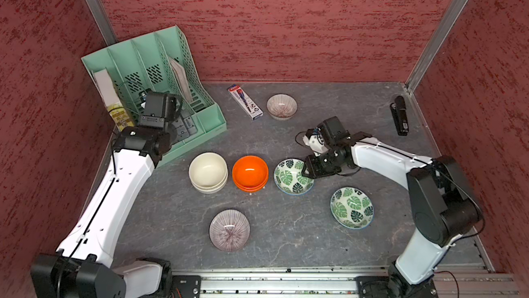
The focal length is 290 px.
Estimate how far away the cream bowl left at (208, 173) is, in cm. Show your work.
Opposite edges: (208, 151), (208, 195)
Real span ~ 13.1 cm
Span in the image = 195 - 151 = 44 px
Depth = focal length * real span / span in the image = 290 * 13.1 / 44 = 86.3 cm
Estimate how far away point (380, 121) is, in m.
1.116
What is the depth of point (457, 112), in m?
0.995
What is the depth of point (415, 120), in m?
1.142
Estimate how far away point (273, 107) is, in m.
1.123
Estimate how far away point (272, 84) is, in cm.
123.9
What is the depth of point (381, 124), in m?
1.108
